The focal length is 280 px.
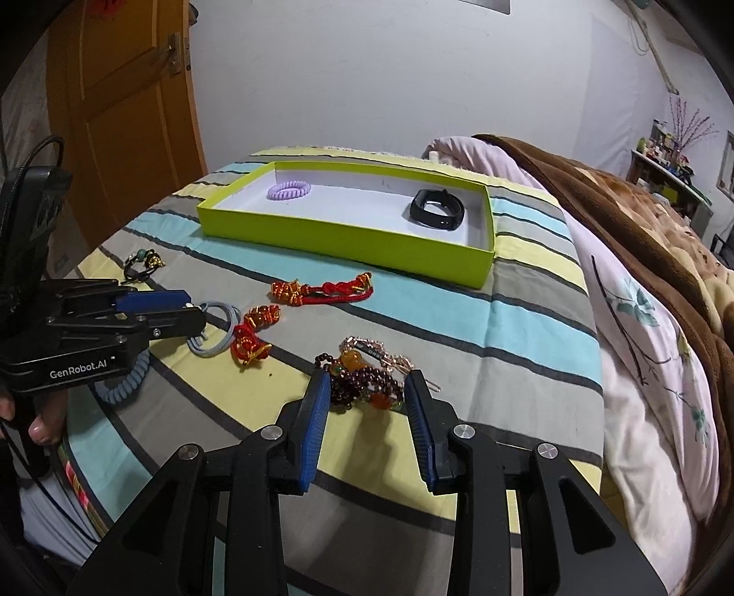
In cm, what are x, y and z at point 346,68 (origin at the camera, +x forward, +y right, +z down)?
(92.2, -8.3, -107.4)

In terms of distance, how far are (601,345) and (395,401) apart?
0.357 m

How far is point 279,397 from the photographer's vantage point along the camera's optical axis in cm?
14.3

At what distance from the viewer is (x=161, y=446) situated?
0.112 meters

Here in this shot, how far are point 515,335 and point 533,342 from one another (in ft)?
0.047

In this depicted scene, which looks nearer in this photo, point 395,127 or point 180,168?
point 180,168

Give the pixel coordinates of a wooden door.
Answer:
[124,115]

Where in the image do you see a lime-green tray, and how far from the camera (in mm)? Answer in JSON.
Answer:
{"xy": [349, 239], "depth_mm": 209}

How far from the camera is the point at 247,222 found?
228mm

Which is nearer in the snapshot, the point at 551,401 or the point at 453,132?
the point at 551,401

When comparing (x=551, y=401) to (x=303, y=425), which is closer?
(x=303, y=425)

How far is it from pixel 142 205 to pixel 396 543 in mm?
1480

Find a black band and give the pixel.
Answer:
[437, 210]

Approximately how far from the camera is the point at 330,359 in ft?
0.495

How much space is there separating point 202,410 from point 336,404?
7.8 cm

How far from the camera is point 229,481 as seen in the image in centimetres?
6.1

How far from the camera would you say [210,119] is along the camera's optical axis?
1002 millimetres

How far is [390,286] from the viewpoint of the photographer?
206mm

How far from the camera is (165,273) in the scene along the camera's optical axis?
221mm

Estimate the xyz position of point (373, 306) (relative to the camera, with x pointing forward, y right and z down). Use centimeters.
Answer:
(19.2, 0.6, -0.1)

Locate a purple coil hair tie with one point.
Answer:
(289, 189)

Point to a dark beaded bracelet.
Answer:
(363, 385)
